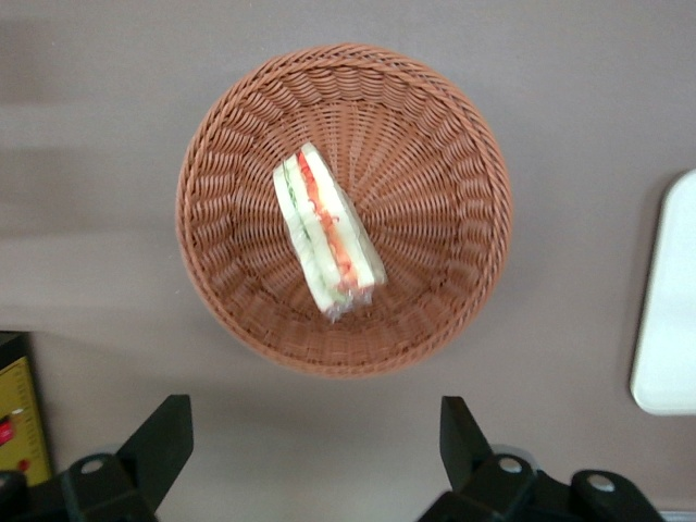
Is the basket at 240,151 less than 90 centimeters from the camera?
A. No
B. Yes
B.
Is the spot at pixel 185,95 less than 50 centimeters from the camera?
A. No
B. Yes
B.
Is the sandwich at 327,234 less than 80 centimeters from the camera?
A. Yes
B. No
A.
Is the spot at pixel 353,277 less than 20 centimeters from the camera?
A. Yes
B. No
B.
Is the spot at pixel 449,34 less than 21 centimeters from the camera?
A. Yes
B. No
B.
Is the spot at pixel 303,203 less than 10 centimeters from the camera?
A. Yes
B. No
B.
